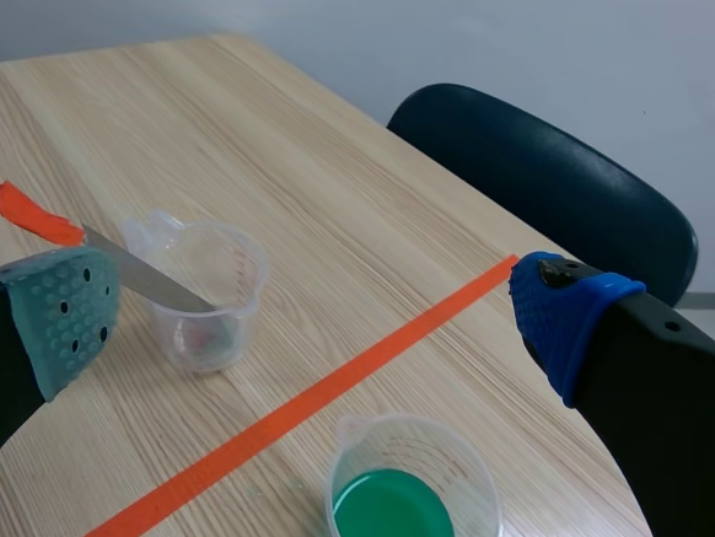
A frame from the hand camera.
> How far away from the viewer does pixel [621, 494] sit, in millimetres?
Around 360 mm.
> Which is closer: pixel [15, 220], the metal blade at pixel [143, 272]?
Looks like pixel [15, 220].
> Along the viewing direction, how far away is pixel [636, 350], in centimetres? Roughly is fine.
8 cm from the camera.
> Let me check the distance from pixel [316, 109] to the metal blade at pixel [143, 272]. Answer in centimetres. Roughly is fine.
Just about 44 cm.
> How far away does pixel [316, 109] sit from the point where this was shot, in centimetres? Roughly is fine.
About 69 cm from the camera.
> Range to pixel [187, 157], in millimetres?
Close to 562 mm.
